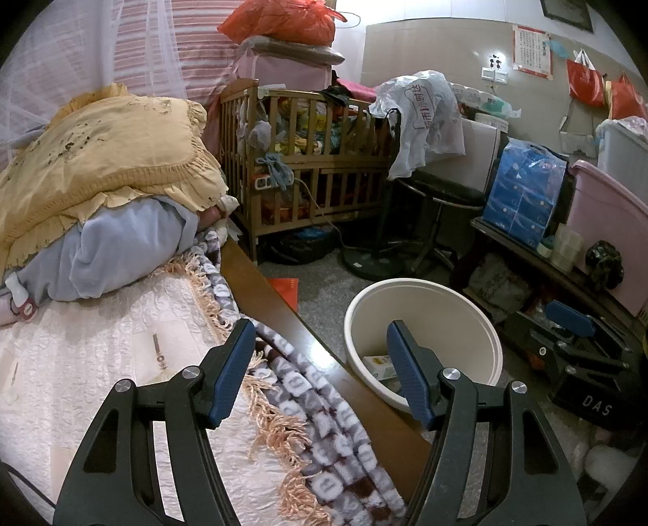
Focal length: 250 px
the spot at x=293, y=225 observed depth (centimetres): 115.0
the spot at x=497, y=235 depth (from camera) (centimetres): 76.9
the spot at x=376, y=365 z distance from camera (centimetres): 45.2
the spot at x=369, y=296 distance from lens (centimetres): 41.2
